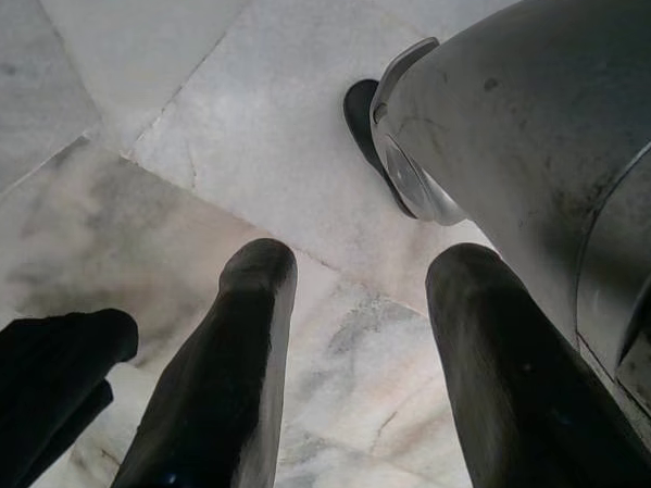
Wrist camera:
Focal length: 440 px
Given 0.8 m, is the surface at <366, 309> nearer the camera than that? Yes or no?
yes
What distance separates the surface at <339, 178> from the camera in meters? No need to be exact. Leave out the unit.
0.58
Along the viewing direction, how far away is the surface at <20, 257> in meters? No need to be exact. Leave out the unit.
0.63
Checking: how far is the surface at <296, 144> from my camera right now in meters? No need to be exact. Leave out the unit.
0.57
In the actual world, the surface at <161, 229> is how far from the surface at <339, 178> in meters? No need to be exact. Leave out the unit.
0.26
Depth reading at the surface at <161, 229> in meters? No need to be exact. Leave out the unit.
0.61
